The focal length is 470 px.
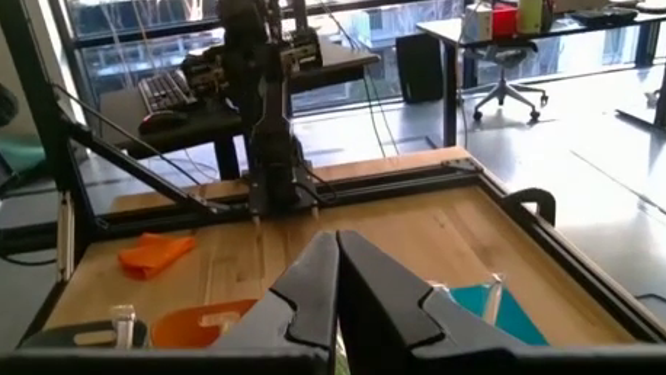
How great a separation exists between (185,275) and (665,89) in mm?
3346

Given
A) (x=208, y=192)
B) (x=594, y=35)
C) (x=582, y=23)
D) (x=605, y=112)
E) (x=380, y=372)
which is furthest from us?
(x=594, y=35)

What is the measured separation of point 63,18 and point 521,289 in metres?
3.803

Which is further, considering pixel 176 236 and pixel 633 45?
pixel 633 45

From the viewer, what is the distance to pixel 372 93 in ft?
13.033

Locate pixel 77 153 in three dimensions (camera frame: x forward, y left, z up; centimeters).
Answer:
(77.8, 44.0, 5.8)

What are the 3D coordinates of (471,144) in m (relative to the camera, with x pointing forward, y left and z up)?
(3.184, -0.909, 0.286)

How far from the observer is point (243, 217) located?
864 mm

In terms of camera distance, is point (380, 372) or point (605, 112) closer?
point (380, 372)

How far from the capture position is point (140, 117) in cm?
130.2

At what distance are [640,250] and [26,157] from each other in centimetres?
374.3

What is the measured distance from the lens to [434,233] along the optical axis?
0.779 metres

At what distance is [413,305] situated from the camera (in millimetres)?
70

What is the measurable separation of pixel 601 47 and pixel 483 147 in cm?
179.9

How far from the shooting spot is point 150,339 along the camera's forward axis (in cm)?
50.8

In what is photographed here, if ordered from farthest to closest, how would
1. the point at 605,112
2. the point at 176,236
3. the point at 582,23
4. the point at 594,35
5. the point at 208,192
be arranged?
the point at 594,35 → the point at 605,112 → the point at 582,23 → the point at 208,192 → the point at 176,236

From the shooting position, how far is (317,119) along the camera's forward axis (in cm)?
383.1

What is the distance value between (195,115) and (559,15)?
2235 mm

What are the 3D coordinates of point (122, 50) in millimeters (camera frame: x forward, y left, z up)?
(3512, 1641, 1071)

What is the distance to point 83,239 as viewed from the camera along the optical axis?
816 mm

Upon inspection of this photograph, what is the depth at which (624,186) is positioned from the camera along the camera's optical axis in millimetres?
2546

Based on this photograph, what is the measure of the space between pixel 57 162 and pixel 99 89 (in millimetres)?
3267

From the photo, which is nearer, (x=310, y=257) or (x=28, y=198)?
(x=310, y=257)
